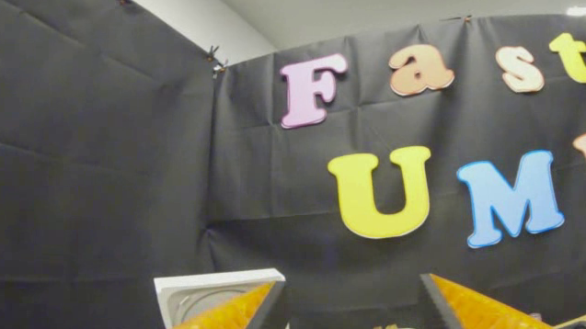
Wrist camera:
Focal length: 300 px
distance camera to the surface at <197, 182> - 121.0 centimetres
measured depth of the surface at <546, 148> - 70.0 centimetres
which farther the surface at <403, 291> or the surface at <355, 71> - the surface at <355, 71>
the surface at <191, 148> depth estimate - 122.9 centimetres
